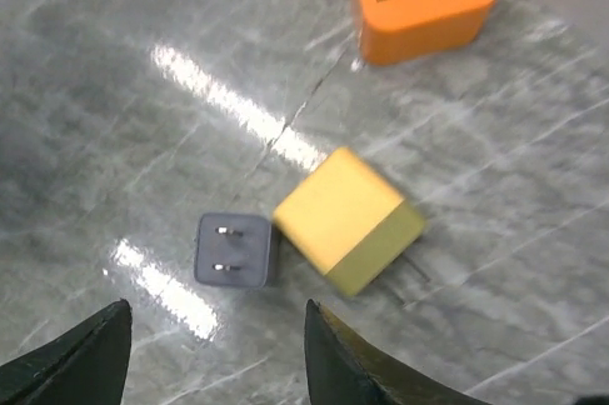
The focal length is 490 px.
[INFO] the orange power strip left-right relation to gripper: Right
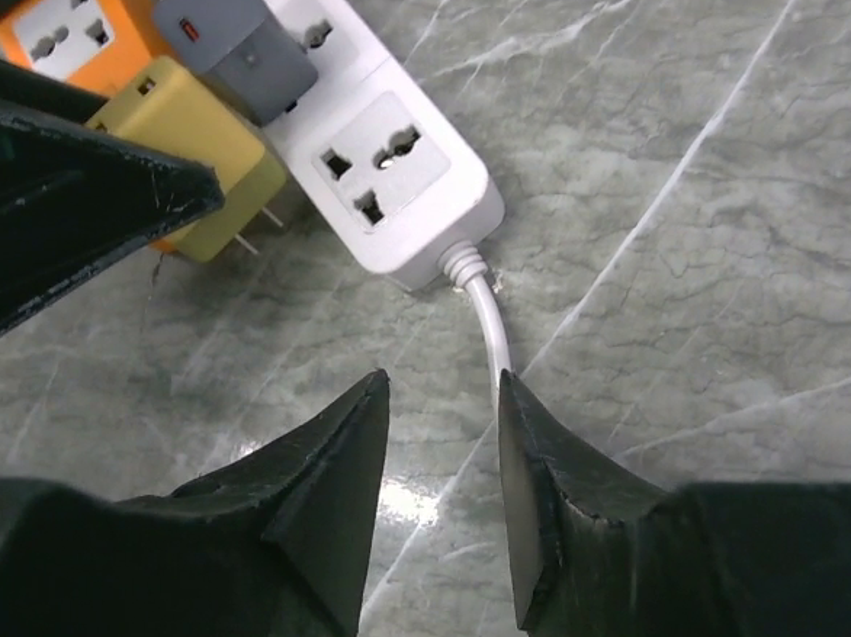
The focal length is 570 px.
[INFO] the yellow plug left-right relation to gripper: Left
